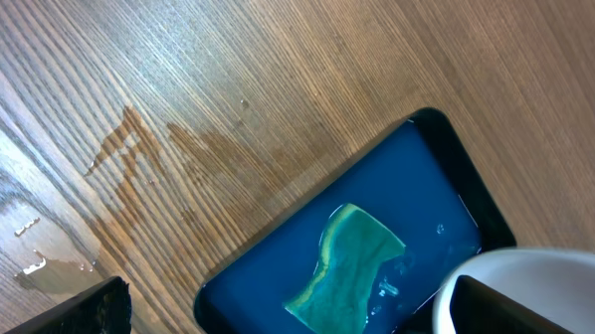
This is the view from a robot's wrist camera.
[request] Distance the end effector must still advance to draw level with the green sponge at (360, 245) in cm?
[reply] 16cm
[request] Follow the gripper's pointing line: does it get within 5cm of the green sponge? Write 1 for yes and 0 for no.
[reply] 0
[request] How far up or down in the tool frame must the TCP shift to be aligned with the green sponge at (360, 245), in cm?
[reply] down by 10cm
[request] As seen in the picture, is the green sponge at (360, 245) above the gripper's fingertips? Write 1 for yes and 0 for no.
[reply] 1
